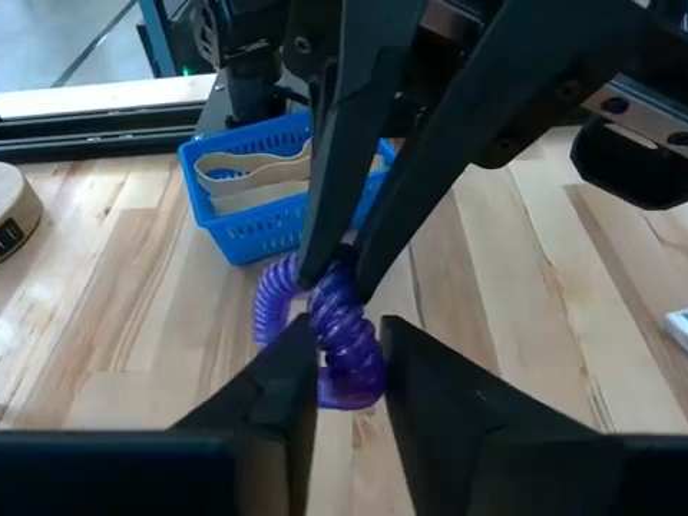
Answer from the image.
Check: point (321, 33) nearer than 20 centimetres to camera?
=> Yes.
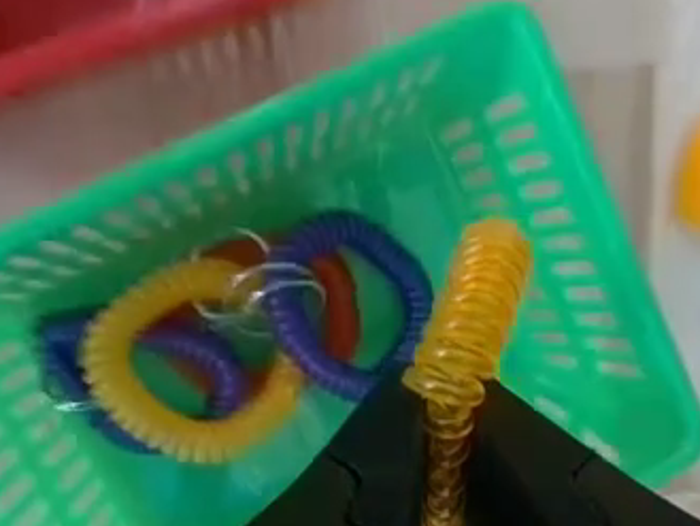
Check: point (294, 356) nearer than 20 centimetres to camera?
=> Yes.
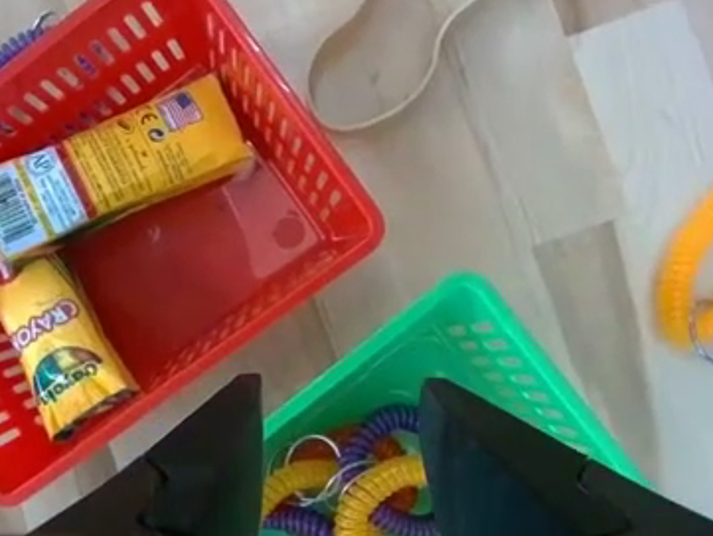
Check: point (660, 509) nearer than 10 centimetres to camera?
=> Yes.
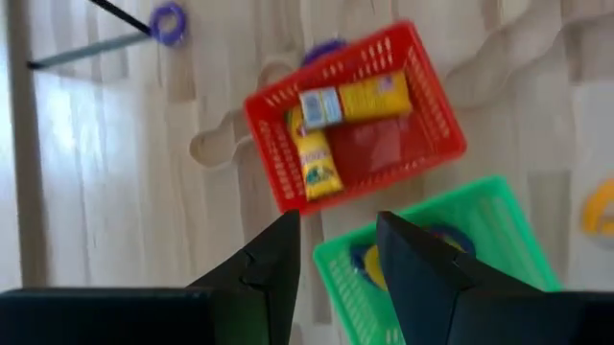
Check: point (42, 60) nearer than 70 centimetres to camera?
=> Yes.
